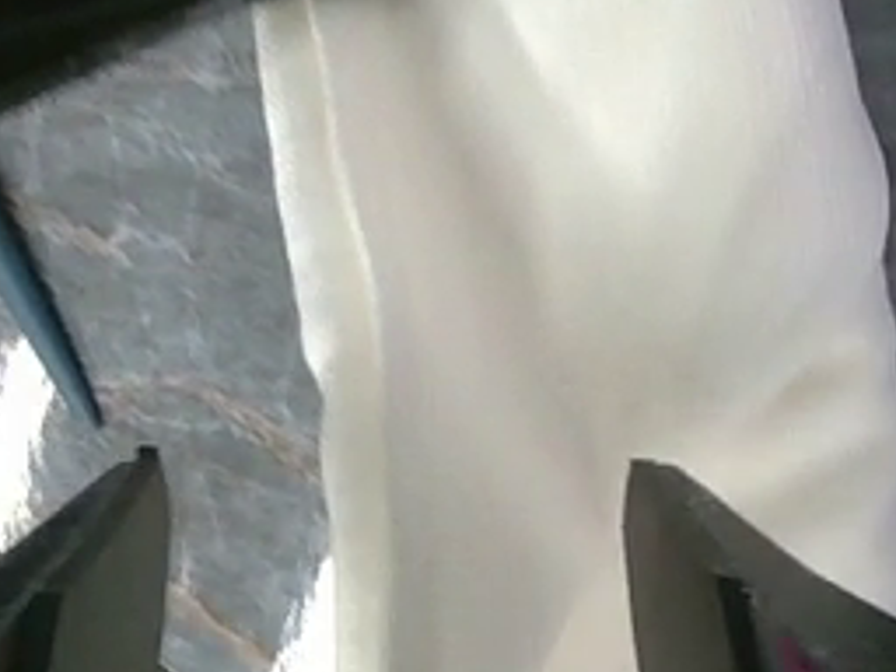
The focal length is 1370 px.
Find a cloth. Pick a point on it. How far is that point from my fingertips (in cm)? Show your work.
Where the fingertips would meet: at (395, 495), depth ≈ 14.9 cm
Cloth: at (579, 152), depth ≈ 17.4 cm
Forward = object depth - fingertip depth = 17.4 - 14.9 = 2.5 cm
Right of the fingertips ≈ 2.3 cm
Down from the fingertips ≈ -4.0 cm
Distance = √(forward² + right² + down²) = √(2.5² + 2.3² + (-4.0)²) = 5.2 cm
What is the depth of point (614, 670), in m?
0.193
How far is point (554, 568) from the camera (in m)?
0.191
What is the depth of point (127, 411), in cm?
23.9
